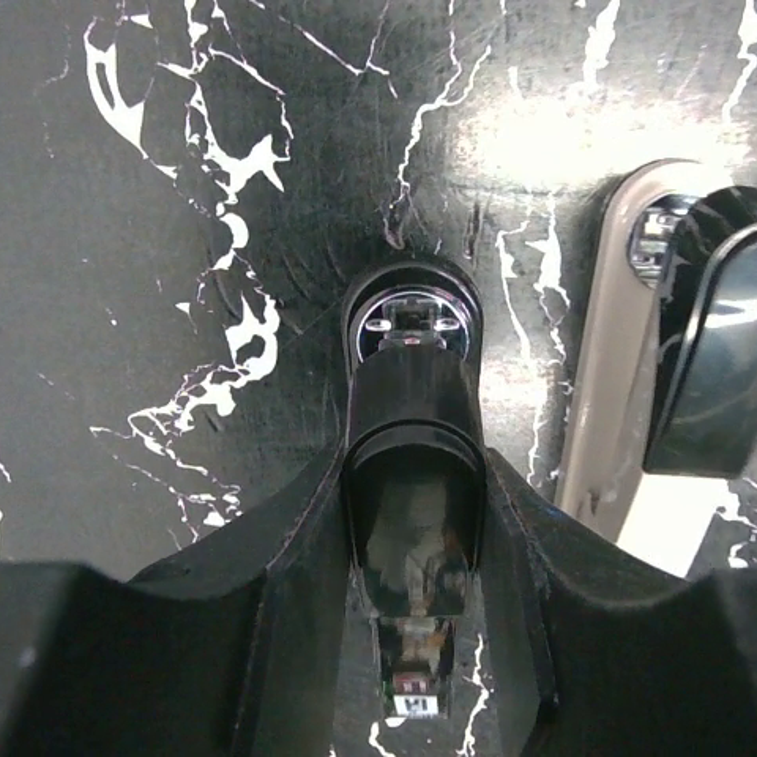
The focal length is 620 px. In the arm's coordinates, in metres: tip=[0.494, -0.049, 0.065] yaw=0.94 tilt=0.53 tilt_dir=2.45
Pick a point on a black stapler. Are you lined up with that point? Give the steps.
Black stapler: at (412, 371)
Where the gripper would land: (414, 458)
Offset right in the image ≈ -0.001 m
Offset up in the image ≈ 0.025 m
Image right, in the arm's axes = (cos(yaw), sin(yaw)) = (cos(0.94), sin(0.94)) = (0.590, 0.808)
Image up, in the arm's axes = (-sin(yaw), cos(yaw)) = (-0.808, 0.590)
Move = offset right · image right + offset up · image up = -0.001 · (0.590, 0.808) + 0.025 · (-0.808, 0.590) = (-0.021, 0.014) m
Target = tip + move = (0.494, -0.049) + (-0.021, 0.014) = (0.473, -0.035) m
Distance to move = √((-0.021)² + 0.014²) = 0.025 m
Lined up (within 0.02 m)? 0.025 ≥ 0.02, so no
